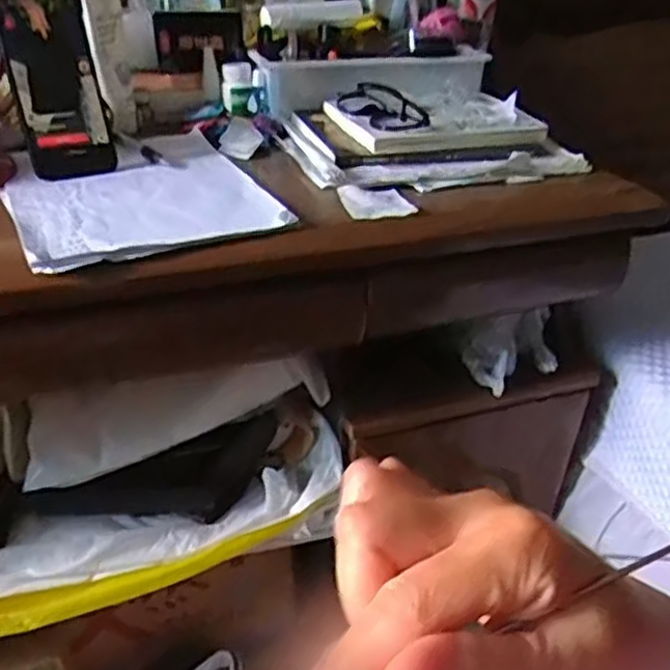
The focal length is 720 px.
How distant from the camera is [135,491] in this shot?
29.91 inches

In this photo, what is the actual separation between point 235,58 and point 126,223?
14.56 inches

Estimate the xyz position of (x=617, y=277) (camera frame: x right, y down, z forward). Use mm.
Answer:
(310, -63, 779)

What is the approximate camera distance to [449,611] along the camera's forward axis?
196 millimetres

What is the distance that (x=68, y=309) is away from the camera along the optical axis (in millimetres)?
598

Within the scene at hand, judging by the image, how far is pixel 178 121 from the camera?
88.5 centimetres

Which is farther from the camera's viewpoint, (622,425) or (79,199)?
(622,425)

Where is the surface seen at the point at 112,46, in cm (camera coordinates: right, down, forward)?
(-23.9, -31.1, 82.1)

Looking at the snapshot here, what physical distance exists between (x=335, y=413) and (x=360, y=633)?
23.38 inches

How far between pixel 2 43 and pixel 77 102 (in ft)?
0.240

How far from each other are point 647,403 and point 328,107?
49.2 cm

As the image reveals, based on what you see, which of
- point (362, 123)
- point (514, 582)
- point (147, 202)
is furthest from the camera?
point (362, 123)

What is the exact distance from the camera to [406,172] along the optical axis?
2.330ft

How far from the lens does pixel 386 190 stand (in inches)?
27.59

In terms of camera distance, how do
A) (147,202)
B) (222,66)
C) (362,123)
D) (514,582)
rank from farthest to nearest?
(222,66) > (362,123) > (147,202) > (514,582)

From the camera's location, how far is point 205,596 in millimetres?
924

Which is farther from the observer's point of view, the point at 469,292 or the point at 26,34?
the point at 469,292

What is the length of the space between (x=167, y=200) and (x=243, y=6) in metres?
0.383

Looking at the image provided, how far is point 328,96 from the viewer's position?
0.840 metres

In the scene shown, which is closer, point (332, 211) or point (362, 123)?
point (332, 211)

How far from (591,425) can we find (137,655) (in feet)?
2.084

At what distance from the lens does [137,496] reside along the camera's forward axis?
762mm

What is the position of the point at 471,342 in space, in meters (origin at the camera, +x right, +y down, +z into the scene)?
(0.150, 0.009, 0.790)
